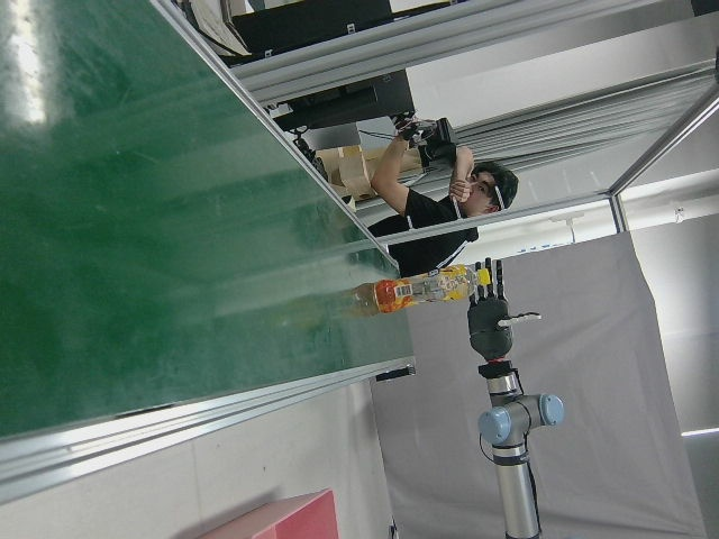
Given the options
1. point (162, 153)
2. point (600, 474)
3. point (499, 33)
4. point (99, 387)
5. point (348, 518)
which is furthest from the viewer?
point (600, 474)

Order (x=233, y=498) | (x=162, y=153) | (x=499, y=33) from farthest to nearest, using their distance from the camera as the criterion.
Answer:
(x=233, y=498)
(x=499, y=33)
(x=162, y=153)

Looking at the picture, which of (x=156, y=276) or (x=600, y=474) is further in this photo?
(x=600, y=474)

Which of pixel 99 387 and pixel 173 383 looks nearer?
pixel 99 387

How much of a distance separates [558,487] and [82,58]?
173.2 cm

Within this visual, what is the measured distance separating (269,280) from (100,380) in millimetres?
222

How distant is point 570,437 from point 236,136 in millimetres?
1544

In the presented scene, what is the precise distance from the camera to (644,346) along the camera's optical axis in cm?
158.9

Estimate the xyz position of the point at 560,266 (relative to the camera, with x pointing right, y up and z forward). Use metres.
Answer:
(0.645, 0.008, 1.683)

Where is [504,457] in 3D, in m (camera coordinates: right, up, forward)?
(0.328, -0.430, 1.183)

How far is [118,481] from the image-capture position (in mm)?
506

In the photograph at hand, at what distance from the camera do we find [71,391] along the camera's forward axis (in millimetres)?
189

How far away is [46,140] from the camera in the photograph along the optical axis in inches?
7.84

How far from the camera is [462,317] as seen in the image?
1.726 metres

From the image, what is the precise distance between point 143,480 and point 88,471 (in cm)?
39.6

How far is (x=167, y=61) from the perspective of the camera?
31.8 centimetres

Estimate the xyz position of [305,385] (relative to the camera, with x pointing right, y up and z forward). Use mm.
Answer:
(-51, -106, 469)

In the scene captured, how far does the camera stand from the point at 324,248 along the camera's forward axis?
65.1cm

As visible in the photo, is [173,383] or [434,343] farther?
[434,343]

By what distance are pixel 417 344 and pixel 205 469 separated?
1.149 metres

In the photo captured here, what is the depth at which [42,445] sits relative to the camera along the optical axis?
0.174 meters

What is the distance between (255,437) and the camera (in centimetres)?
81.7

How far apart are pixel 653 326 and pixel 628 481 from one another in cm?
47.2
